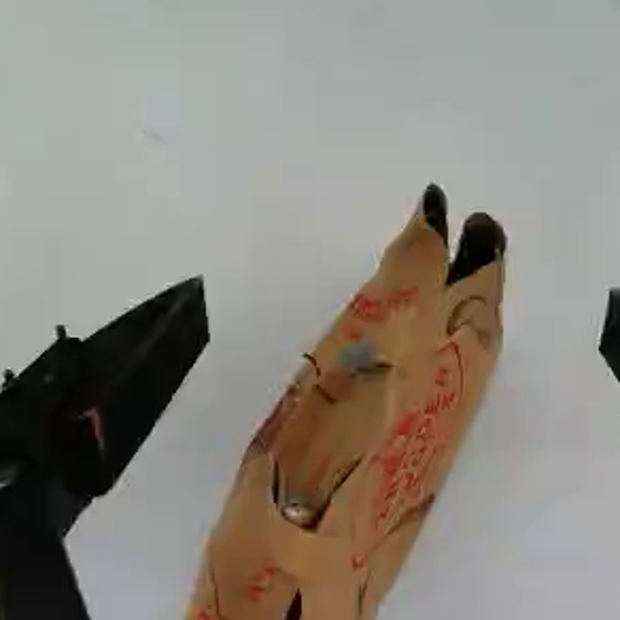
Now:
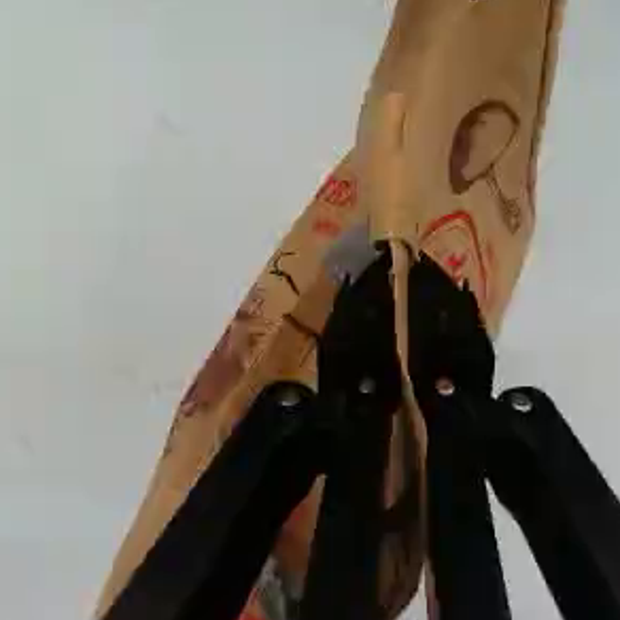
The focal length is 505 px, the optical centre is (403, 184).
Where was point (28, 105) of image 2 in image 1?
[7, 114]
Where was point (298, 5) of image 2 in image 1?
[294, 10]
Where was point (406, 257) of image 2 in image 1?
moved
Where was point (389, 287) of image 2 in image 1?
moved
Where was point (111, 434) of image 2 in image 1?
hidden
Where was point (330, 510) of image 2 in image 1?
on the gripper
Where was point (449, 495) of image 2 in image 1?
on the gripper
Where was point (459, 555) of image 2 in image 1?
on the gripper
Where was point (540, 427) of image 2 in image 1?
on the gripper
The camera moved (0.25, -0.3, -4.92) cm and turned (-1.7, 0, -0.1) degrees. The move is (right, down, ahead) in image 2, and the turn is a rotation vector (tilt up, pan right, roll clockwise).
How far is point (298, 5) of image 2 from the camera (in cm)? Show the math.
In image 1: (294, 10)
Lens distortion: small
With the camera's turn undone = (294, 10) rotated by (1.7, 0, 0.1) degrees = (293, -7)
Shift in y = -7 − 5 = -12 px
Pixels from centre = -7 − 184 = -191 px
Depth = (focal length × move down − pixels from centre × move ahead) ÷ shift = (505 × (-0.3) − (-191) × (-4.92)) ÷ (-12) = (-151.5 − 939.72) ÷ (-12) = -1091.22 ÷ (-12) = 90.9 cm
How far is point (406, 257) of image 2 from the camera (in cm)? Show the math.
In image 1: it moved, so can't triangulate
Depth by eye ≈ 17.0 cm
